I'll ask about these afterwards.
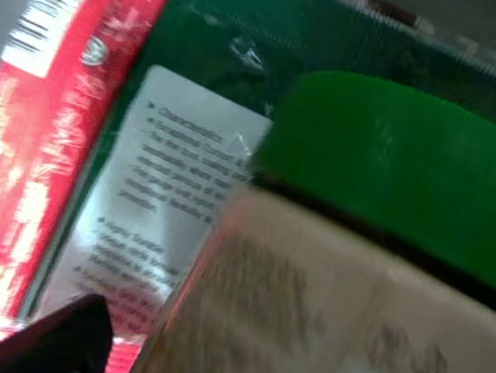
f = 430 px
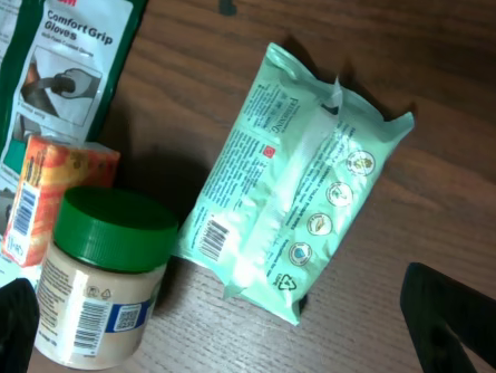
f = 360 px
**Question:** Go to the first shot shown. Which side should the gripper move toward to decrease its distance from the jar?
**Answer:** right

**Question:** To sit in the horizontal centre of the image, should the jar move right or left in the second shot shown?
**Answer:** right

